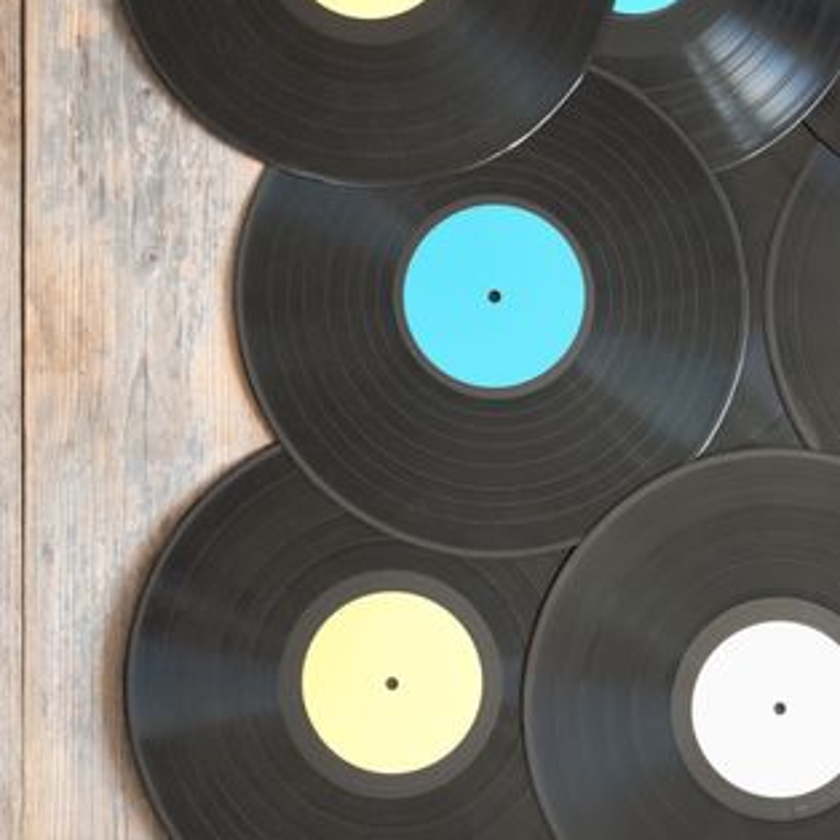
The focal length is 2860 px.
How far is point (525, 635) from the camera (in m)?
1.668
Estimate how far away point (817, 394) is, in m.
1.679
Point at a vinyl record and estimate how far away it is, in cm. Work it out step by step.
Location: (498, 327)
Edge pixels: (263, 397), (739, 263)
Size in the image = sqrt((739 - 263)^2 + (397 - 263)^2) = 495 px
True size: about 28.9 cm
Distance = focal length * true size / size in the image = 2860 * 28.9 / 495 = 167.0 cm
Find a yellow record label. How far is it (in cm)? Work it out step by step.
Location: (391, 683)
Edge pixels: (389, 592), (394, 774)
Size in the image = sqrt((394 - 389)^2 + (774 - 592)^2) = 182 px
True size: about 10.5 cm
Distance = focal length * true size / size in the image = 2860 * 10.5 / 182 = 165.0 cm
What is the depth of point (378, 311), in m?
1.661
